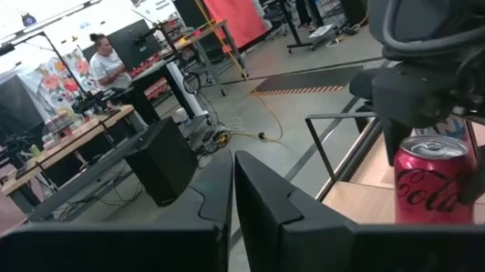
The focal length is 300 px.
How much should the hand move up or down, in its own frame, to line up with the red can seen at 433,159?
8.0 centimetres down
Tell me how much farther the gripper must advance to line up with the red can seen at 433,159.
about 14.5 centimetres
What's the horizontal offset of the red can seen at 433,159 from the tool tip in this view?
20.1 centimetres to the right
